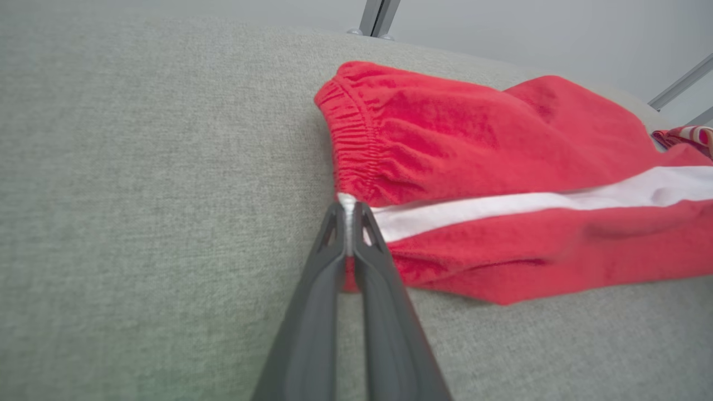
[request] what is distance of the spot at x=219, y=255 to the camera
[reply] 101 millimetres.
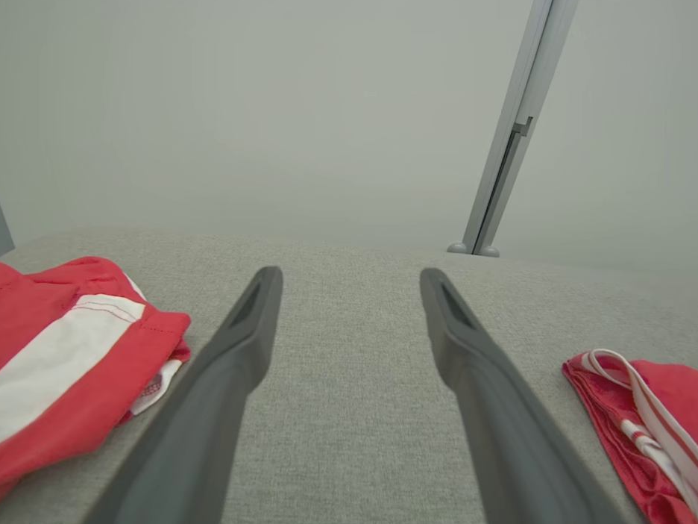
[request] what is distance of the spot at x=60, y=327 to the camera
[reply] 218 millimetres.
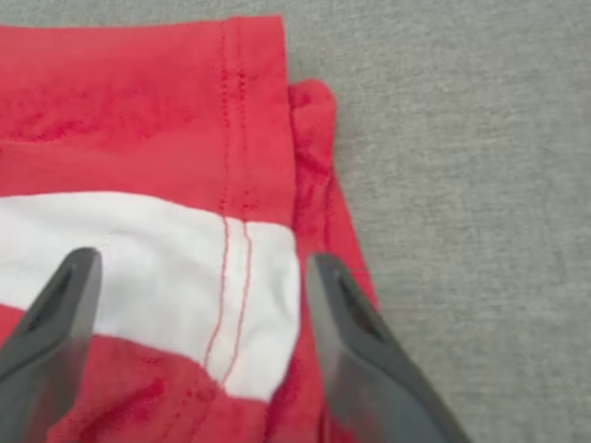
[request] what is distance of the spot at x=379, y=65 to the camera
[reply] 176 millimetres.
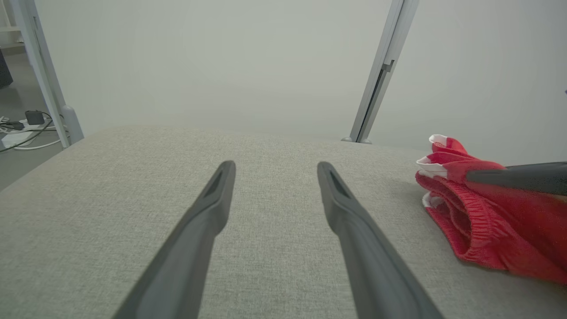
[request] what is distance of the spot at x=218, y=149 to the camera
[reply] 352 millimetres.
